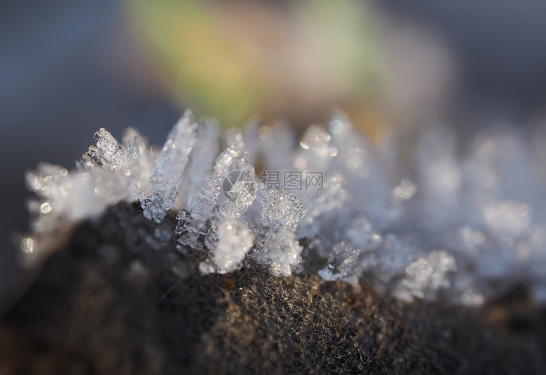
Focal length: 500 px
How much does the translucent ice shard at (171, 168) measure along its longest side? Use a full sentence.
A ruler laid along the translucent ice shard at (171, 168) would read about 1.2 centimetres.
